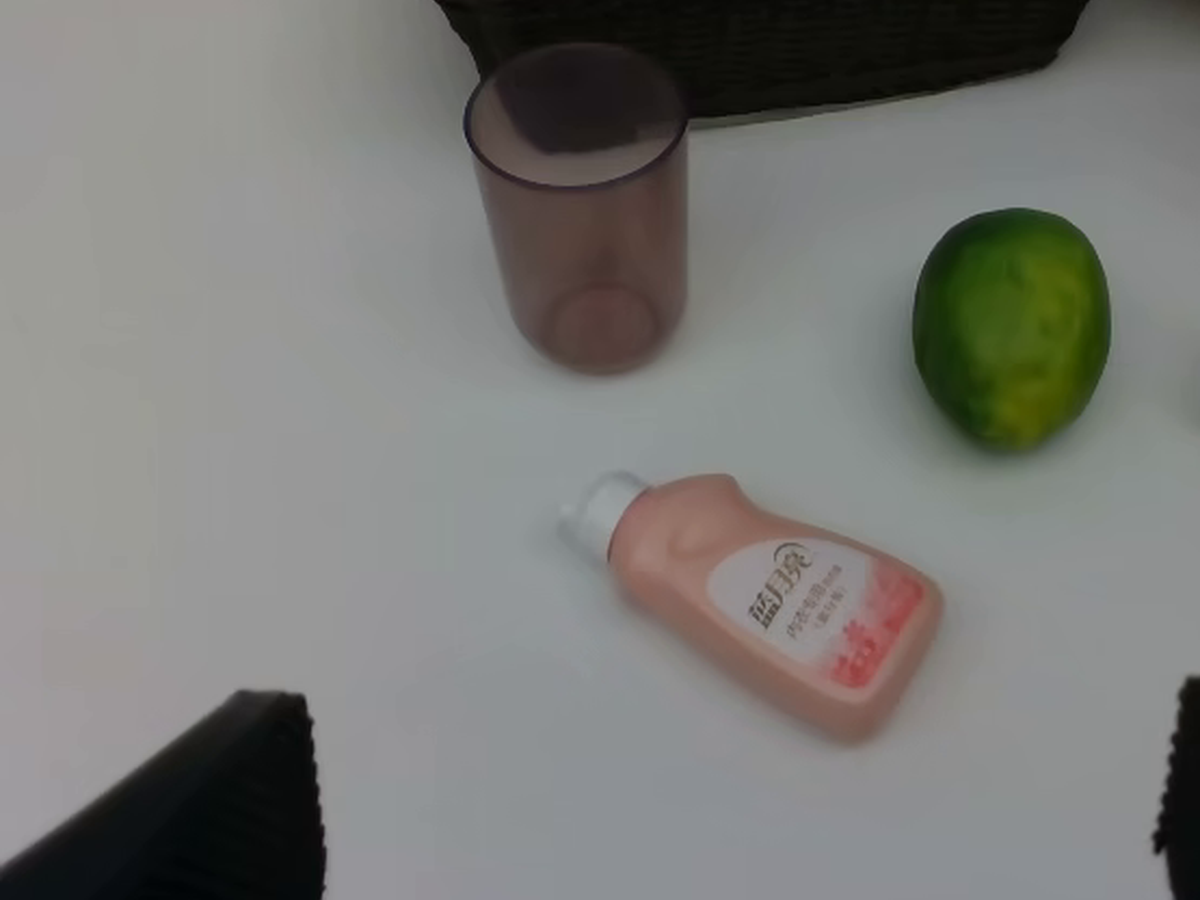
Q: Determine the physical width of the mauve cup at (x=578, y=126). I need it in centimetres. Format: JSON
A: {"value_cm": 6.3}
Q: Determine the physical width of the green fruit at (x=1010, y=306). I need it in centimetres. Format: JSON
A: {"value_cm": 6.2}
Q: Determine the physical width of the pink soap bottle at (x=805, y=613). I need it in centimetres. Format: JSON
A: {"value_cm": 4.6}
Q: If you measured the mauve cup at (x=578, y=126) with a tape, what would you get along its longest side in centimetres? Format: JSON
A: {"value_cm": 10.9}
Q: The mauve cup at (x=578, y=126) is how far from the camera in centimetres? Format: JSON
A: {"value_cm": 43.4}
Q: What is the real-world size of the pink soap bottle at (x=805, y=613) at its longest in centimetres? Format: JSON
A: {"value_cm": 11.2}
